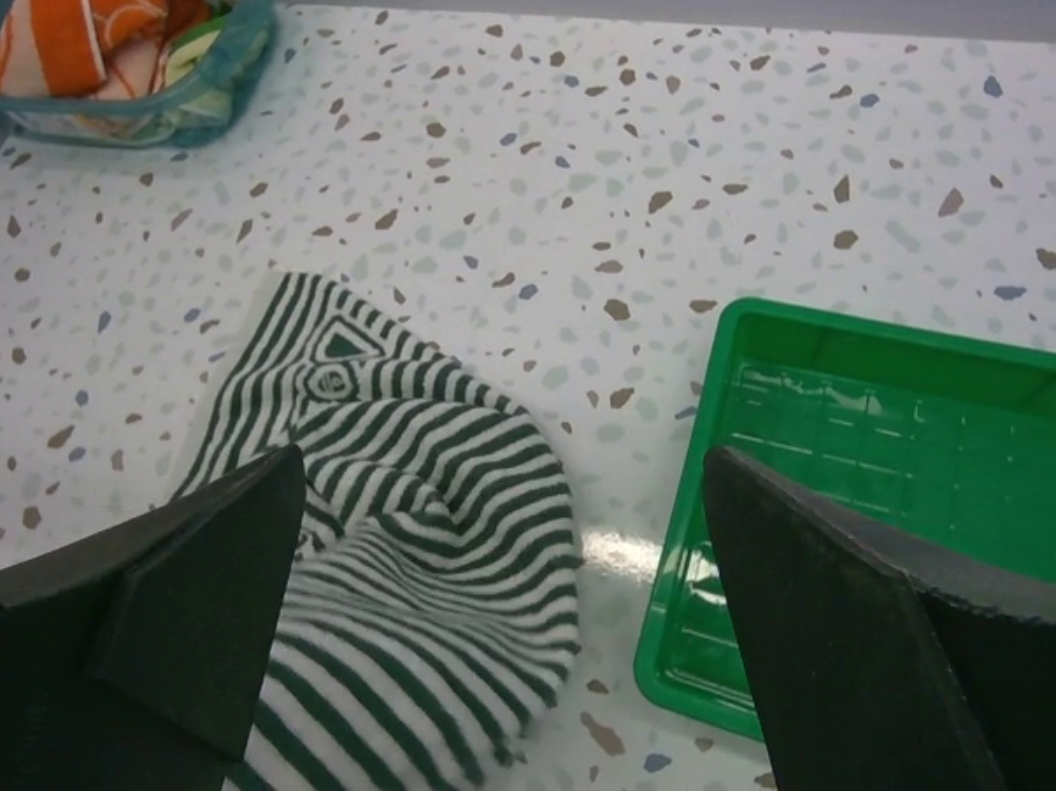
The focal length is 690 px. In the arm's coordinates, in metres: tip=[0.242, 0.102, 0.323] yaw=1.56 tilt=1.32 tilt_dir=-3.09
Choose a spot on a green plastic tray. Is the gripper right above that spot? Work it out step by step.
Green plastic tray: at (925, 430)
Spot straight below the gripper: (610, 620)
Error right in the picture ≈ 0.208 m
Error up in the picture ≈ 0.111 m
Picture right, in the arm's axes = (cos(yaw), sin(yaw)) = (cos(1.56), sin(1.56)) = (0.011, 1.000)
Picture up, in the arm's axes = (-sin(yaw), cos(yaw)) = (-1.000, 0.011)
Move = error right × picture right + error up × picture up = 0.208 × (0.011, 1.000) + 0.111 × (-1.000, 0.011) = (-0.109, 0.209) m
Target = tip + move = (0.242, 0.102) + (-0.109, 0.209) = (0.133, 0.311) m
Length of the move = √((-0.109)² + 0.209²) = 0.236 m
Lined up (within 0.02 m)? 0.236 ≥ 0.02, so no
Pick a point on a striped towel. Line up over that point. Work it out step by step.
Striped towel: at (437, 602)
Spot straight below the gripper: (610, 620)
Error right in the picture ≈ -0.101 m
Error up in the picture ≈ 0.008 m
Picture right, in the arm's axes = (cos(yaw), sin(yaw)) = (cos(1.56), sin(1.56)) = (0.011, 1.000)
Picture up, in the arm's axes = (-sin(yaw), cos(yaw)) = (-1.000, 0.011)
Move = error right × picture right + error up × picture up = -0.101 × (0.011, 1.000) + 0.008 × (-1.000, 0.011) = (-0.009, -0.101) m
Target = tip + move = (0.242, 0.102) + (-0.009, -0.101) = (0.233, 0.001) m
Length of the move = √((-0.009)² + (-0.101)²) = 0.101 m
Lined up before moving (within 0.02 m)? 0.101 ≥ 0.02, so no
